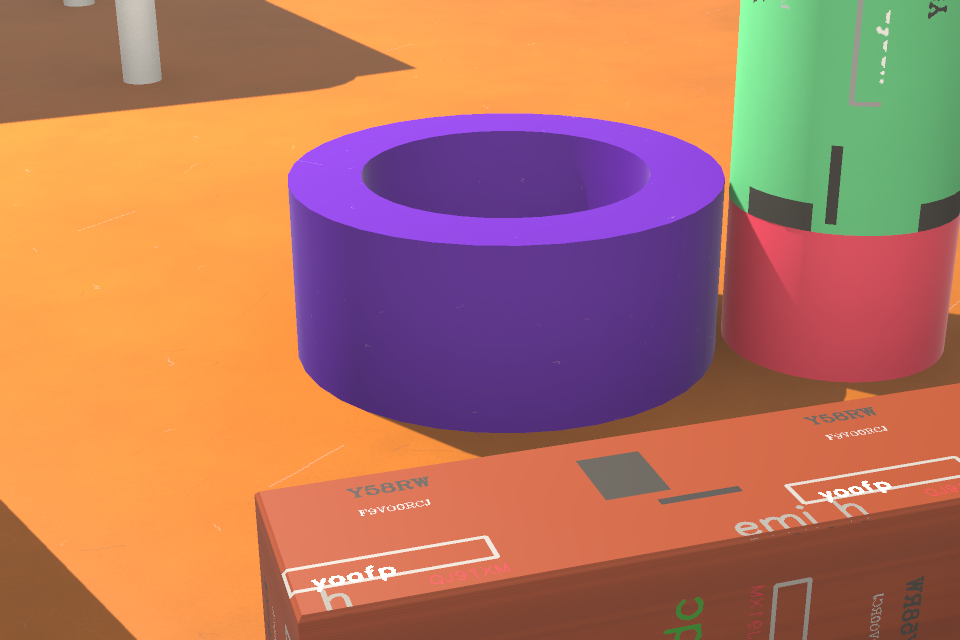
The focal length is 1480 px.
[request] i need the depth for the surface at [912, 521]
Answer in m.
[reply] approx. 0.247 metres
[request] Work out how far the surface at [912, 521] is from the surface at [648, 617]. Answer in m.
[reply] approx. 0.048 metres
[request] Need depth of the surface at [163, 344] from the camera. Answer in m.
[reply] approx. 0.405 metres
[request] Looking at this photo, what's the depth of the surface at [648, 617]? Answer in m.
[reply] approx. 0.238 metres
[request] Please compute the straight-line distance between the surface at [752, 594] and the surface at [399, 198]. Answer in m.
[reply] approx. 0.203 metres
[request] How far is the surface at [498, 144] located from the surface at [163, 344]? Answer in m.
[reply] approx. 0.110 metres
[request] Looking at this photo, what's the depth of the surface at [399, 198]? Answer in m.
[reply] approx. 0.417 metres
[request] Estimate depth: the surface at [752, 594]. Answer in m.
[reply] approx. 0.243 metres
